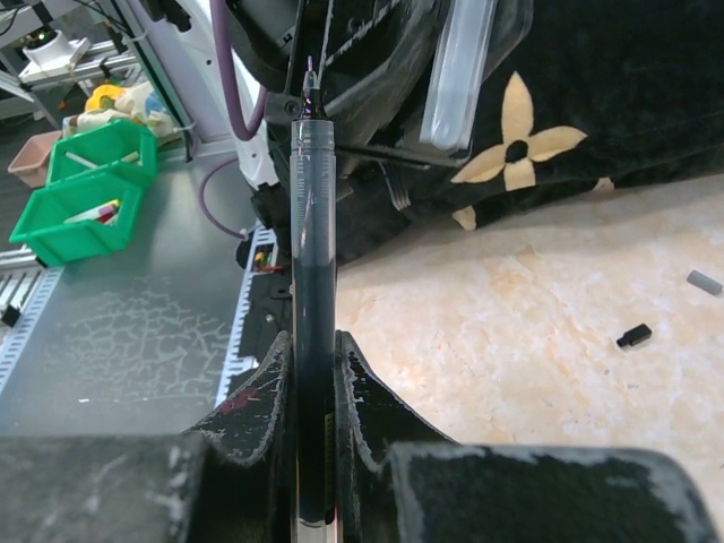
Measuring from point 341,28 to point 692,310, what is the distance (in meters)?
0.519

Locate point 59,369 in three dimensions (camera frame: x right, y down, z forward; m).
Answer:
(-0.420, 0.136, 0.651)

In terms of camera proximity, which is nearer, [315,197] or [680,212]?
[315,197]

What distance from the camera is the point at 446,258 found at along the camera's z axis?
2.095 ft

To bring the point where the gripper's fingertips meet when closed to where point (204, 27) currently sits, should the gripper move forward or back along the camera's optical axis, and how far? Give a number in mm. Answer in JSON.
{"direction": "forward", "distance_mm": 292}

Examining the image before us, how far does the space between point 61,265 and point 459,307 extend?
0.653m

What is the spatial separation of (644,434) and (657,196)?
1.032 ft

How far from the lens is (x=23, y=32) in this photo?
2.252ft

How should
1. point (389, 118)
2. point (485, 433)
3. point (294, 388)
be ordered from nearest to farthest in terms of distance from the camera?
point (294, 388), point (389, 118), point (485, 433)

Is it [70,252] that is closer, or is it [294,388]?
[294,388]

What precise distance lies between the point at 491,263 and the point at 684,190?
0.840 feet

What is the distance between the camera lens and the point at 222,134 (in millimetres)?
909

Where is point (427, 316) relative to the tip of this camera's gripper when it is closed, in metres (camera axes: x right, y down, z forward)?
(0.090, 0.032, 0.443)

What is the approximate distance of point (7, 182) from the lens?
2.587m

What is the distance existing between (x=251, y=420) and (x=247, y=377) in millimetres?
526

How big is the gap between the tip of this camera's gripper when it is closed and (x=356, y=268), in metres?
0.512

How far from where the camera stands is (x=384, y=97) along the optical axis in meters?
0.147

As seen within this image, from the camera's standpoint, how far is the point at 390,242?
67.5 cm

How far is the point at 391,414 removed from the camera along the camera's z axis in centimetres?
8.6

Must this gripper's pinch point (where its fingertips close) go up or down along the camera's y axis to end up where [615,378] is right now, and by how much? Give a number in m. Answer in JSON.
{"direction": "down", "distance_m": 0.085}

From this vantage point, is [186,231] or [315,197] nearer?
[315,197]

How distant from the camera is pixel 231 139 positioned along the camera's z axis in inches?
35.89

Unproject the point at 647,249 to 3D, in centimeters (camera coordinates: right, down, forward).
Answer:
(33.1, -2.5, 58.4)

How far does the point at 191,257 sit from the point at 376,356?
34.3 centimetres

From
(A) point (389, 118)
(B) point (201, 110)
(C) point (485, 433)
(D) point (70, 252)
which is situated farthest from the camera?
(B) point (201, 110)

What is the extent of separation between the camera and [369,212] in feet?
1.968

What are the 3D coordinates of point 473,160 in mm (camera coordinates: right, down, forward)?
(126, -127, 566)
